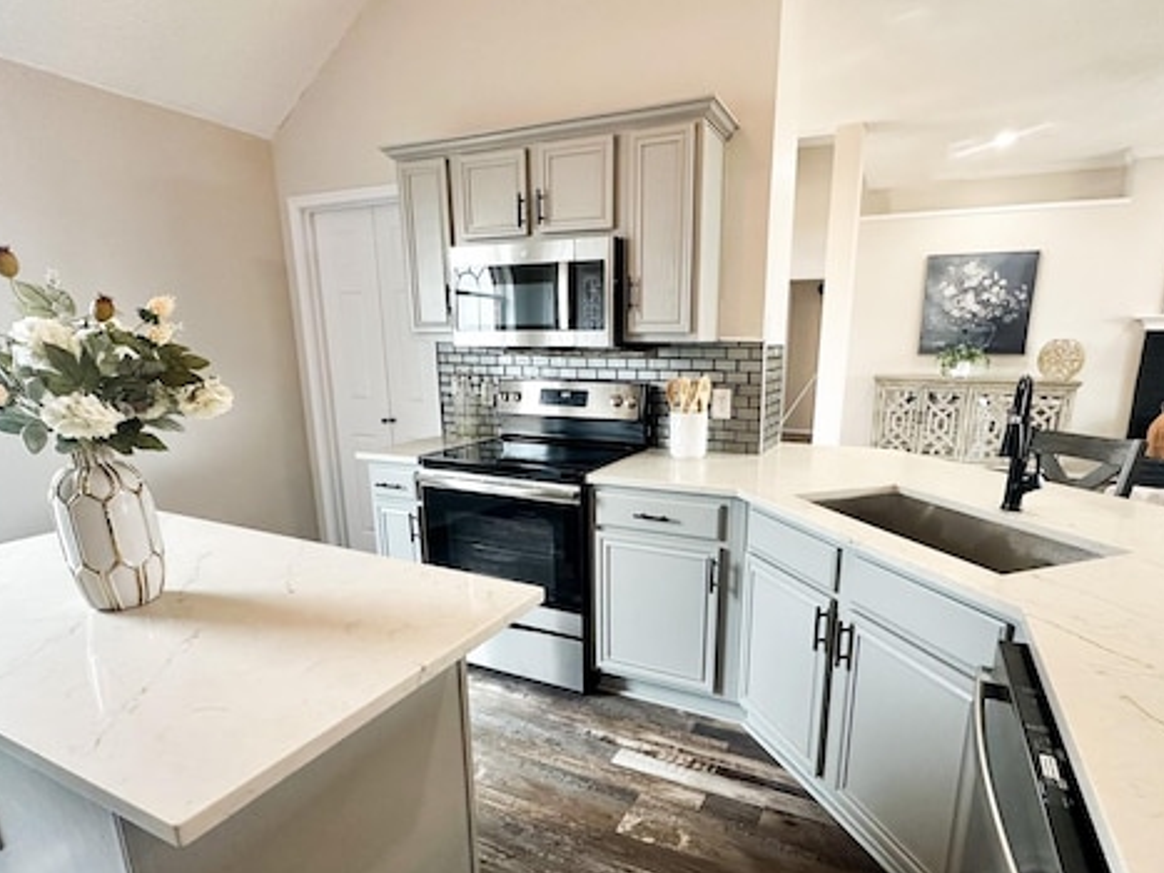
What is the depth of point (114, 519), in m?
1.146
